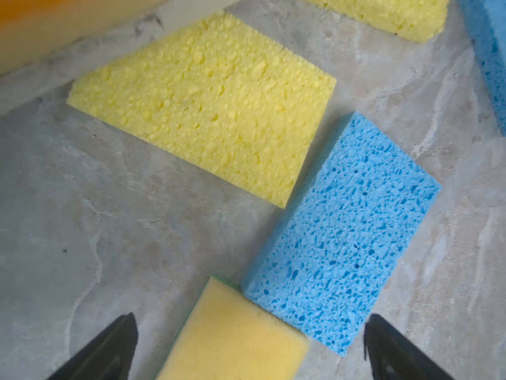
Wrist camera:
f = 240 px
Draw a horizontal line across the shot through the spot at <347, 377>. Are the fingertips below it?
No.
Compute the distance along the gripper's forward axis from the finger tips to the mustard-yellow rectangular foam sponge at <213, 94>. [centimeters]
7.1cm.
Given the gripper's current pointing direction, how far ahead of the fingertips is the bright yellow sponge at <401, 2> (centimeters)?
11.1cm.
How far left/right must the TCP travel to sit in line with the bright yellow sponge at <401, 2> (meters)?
0.090m right.
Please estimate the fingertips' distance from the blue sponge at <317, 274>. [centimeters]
6.6cm.
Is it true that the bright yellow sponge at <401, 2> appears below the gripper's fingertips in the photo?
No.
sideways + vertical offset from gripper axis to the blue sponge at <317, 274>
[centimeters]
4.1cm right and 2.2cm down.
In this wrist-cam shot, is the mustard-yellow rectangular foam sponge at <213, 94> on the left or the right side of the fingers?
Left.
